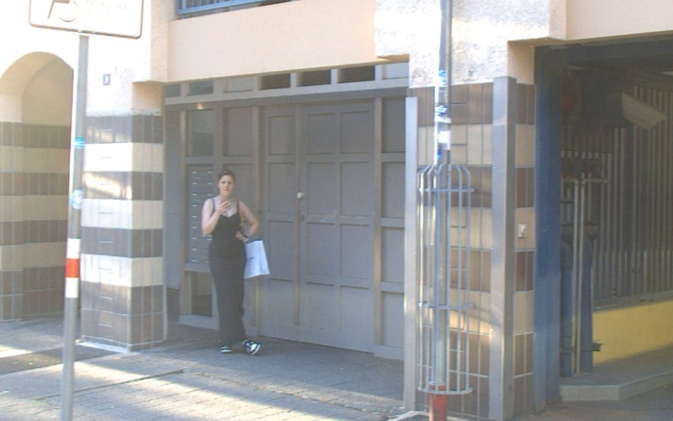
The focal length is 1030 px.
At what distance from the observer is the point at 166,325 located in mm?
9699

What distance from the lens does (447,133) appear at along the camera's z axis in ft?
21.4

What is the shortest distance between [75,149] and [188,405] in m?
5.40

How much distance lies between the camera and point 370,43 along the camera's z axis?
7.38 m

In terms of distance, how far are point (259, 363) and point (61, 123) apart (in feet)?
14.9

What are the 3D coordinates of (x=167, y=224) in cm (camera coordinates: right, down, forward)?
(-183, 14, 1124)

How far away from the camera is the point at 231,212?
29.7ft

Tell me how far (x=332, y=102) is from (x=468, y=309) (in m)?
3.44

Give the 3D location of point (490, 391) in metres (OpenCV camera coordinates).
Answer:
(0.97, 1.08, 6.45)

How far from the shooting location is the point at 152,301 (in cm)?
932

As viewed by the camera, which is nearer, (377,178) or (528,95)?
(528,95)

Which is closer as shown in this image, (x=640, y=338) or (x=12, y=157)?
(x=640, y=338)

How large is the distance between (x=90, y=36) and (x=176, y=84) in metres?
4.04

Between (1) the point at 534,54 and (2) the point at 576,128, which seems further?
(2) the point at 576,128

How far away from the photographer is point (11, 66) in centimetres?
1060

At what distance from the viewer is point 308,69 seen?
310 inches

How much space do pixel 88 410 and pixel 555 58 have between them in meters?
3.84

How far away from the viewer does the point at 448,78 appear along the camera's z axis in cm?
646

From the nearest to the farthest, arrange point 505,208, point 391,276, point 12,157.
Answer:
point 505,208, point 391,276, point 12,157

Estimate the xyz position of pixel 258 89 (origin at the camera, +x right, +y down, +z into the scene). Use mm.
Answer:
(-763, -1130, 10112)

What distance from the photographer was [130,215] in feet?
30.3

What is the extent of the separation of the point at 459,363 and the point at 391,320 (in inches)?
93.7

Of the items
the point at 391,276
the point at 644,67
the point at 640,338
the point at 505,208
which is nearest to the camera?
the point at 505,208
